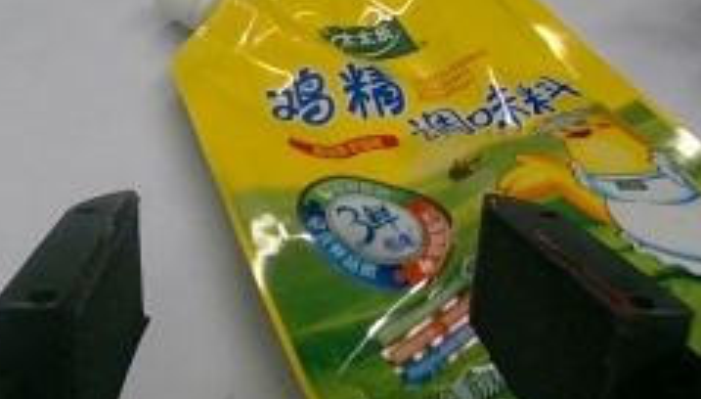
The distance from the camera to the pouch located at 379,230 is 6.7 inches.
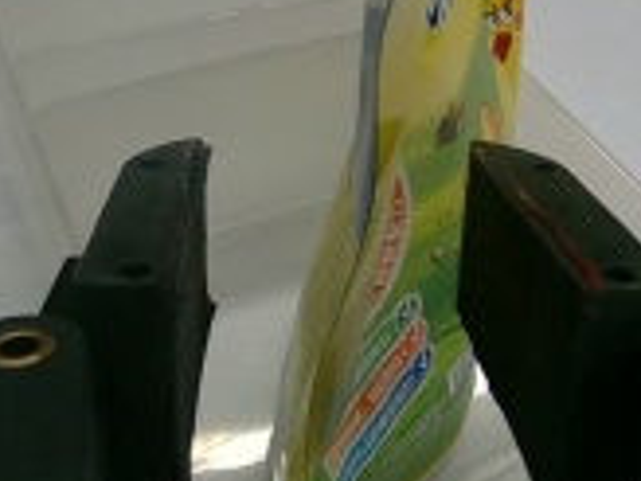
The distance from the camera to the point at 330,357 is 6.2 inches.
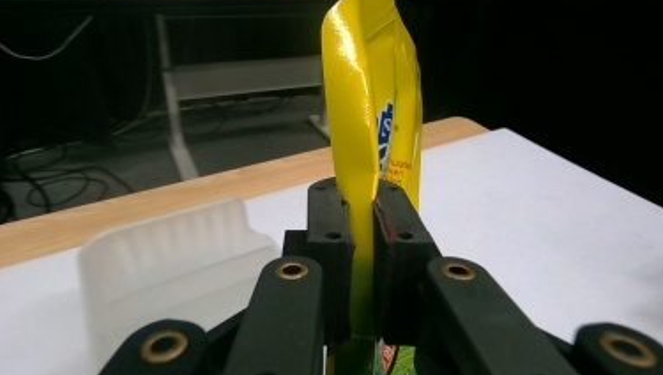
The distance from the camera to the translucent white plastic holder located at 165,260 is 11.9 inches.
